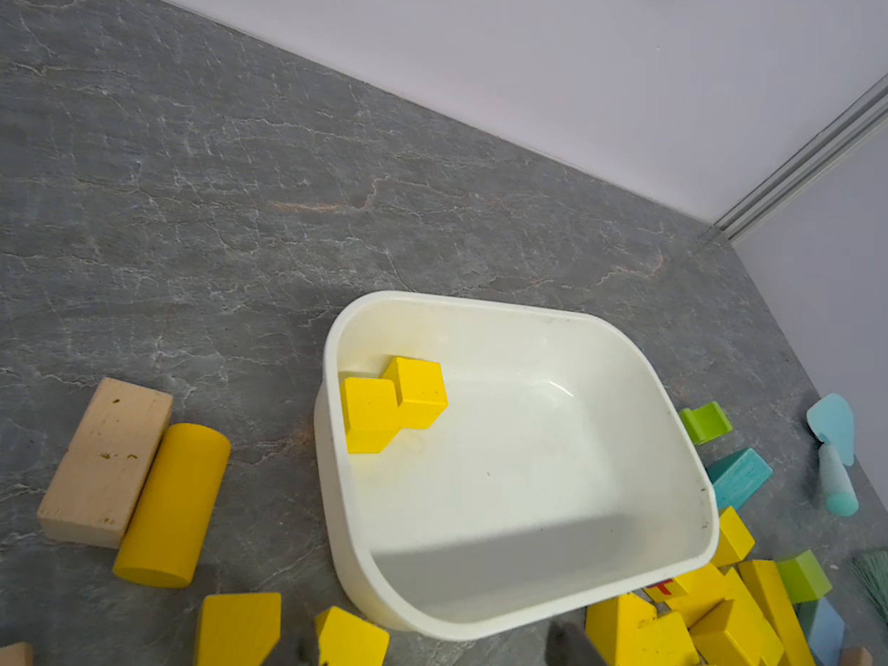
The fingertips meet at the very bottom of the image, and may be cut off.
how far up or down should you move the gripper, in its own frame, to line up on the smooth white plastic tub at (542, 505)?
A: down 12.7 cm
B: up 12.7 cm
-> A: down 12.7 cm
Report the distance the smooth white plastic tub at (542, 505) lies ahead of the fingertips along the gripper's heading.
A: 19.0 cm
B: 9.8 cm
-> A: 19.0 cm
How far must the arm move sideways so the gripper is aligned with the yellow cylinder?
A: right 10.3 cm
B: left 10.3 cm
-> B: left 10.3 cm
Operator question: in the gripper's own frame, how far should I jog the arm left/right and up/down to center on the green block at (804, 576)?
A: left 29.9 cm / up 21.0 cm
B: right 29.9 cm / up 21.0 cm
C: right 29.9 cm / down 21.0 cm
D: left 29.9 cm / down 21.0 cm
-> C: right 29.9 cm / down 21.0 cm
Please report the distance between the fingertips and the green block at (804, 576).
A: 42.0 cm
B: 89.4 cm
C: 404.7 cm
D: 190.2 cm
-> A: 42.0 cm
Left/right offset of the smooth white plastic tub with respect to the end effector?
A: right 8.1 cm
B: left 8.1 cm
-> A: right 8.1 cm
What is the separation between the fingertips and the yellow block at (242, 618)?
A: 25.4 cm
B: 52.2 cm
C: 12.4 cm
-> C: 12.4 cm
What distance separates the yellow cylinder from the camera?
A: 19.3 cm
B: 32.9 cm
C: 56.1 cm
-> A: 19.3 cm
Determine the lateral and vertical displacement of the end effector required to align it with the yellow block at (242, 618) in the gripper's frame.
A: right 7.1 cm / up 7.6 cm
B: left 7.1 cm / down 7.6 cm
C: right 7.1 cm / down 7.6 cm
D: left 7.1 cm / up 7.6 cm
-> B: left 7.1 cm / down 7.6 cm
